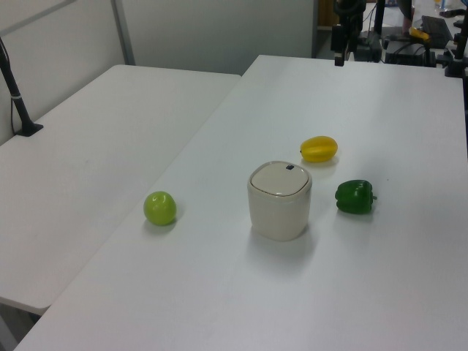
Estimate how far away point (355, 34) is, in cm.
109.9
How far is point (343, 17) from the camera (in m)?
1.005
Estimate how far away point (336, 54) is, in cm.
104.7
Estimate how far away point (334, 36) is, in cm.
100.8
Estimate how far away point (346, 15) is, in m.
1.001
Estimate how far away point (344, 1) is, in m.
0.985
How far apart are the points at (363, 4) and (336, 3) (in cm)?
5.9
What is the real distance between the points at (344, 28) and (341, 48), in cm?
4.6
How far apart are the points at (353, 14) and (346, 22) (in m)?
0.023
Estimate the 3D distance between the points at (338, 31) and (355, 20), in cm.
7.8
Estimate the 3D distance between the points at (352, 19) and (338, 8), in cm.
4.9
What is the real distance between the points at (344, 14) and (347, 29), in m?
0.037
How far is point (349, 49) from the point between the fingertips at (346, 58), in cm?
4.3
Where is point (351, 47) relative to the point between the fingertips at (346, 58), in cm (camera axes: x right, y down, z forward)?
1.9, -3.2, 2.3
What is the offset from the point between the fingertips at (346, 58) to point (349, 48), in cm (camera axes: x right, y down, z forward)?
1.4, -3.1, 2.7
